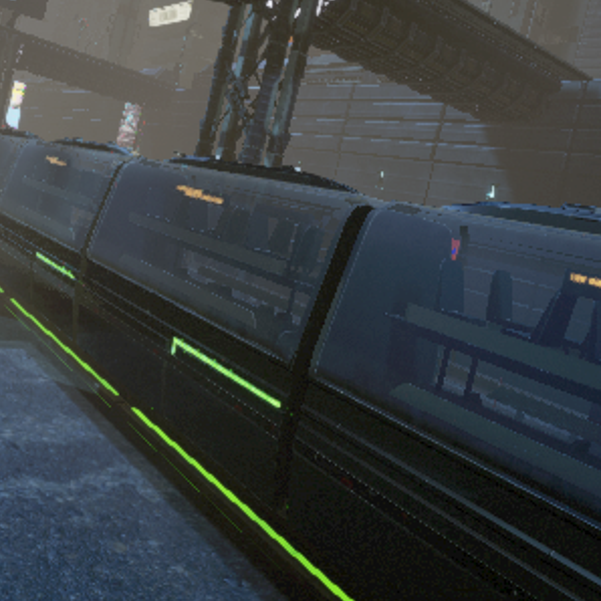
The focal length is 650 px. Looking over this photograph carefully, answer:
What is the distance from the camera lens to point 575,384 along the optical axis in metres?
7.70

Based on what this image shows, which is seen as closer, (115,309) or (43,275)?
(115,309)

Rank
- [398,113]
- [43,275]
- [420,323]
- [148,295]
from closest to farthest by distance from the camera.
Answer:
[420,323] → [148,295] → [43,275] → [398,113]

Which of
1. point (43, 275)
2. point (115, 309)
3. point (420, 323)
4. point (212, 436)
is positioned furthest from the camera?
point (43, 275)

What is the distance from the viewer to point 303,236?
35.6ft

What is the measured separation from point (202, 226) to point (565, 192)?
17.3 metres

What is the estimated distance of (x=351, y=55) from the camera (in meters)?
21.4

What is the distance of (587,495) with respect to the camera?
31.3 feet

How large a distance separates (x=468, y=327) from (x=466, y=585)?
2786 mm

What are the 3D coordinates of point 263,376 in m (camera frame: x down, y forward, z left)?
(1.14, 10.47, 0.65)

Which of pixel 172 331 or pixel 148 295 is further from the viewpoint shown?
pixel 148 295

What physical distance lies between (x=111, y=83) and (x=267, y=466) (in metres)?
40.4

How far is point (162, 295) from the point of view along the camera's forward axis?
42.7ft

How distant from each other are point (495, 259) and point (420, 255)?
18.0 m

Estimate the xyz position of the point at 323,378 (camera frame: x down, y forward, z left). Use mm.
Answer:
(1084, 9942, -276)

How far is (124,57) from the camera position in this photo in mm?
64387

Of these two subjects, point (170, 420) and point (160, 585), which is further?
point (170, 420)

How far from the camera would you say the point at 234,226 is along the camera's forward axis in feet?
41.0

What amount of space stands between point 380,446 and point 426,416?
95 cm

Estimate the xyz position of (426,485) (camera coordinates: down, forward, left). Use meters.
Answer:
(2.08, 8.18, -1.39)

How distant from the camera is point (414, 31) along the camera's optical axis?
2010 centimetres

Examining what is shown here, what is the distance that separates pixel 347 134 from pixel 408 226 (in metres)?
24.9

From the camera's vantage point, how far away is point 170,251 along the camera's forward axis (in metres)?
17.0
